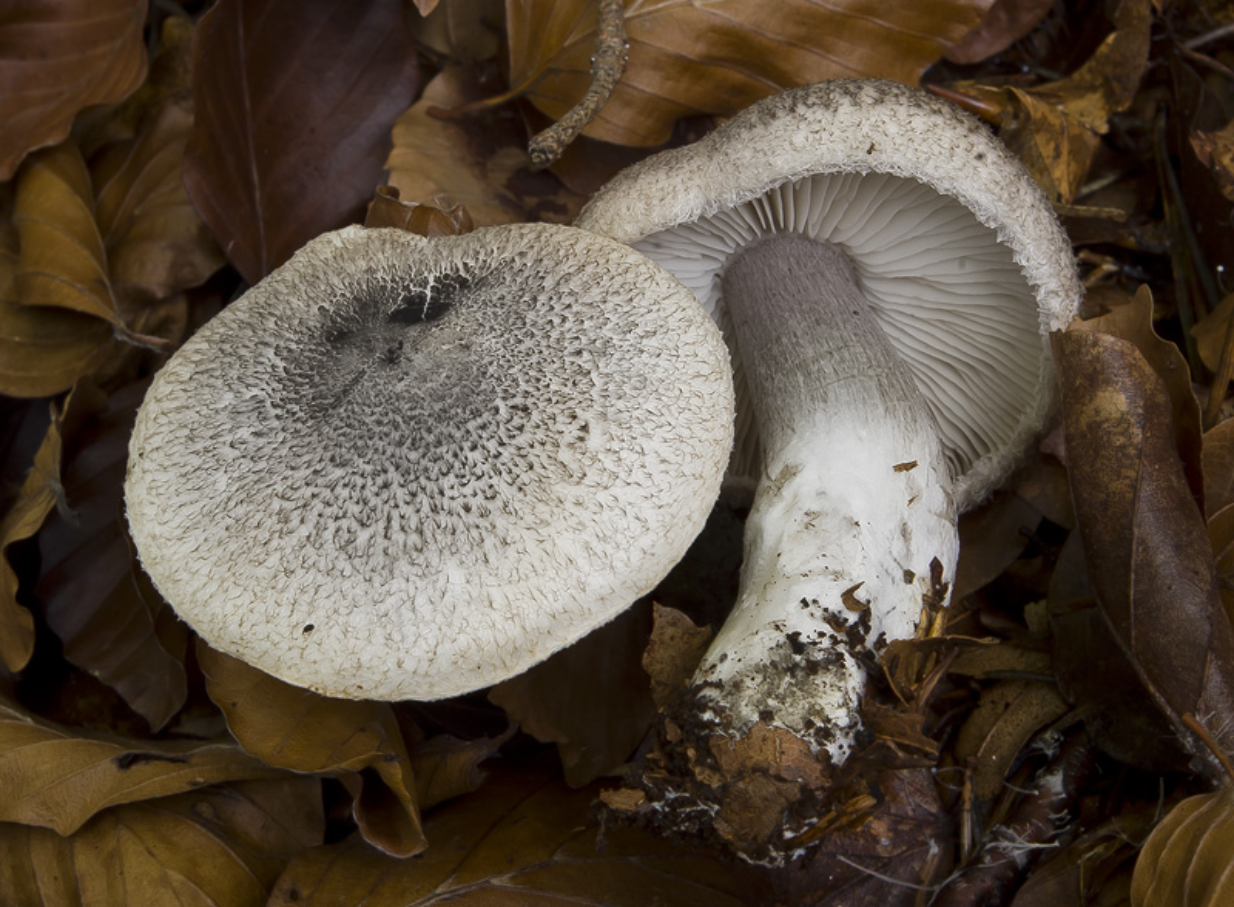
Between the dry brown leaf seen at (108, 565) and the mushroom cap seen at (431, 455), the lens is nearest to the mushroom cap.
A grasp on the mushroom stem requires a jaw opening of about 0.021 meters.
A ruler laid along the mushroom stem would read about 0.052 meters.
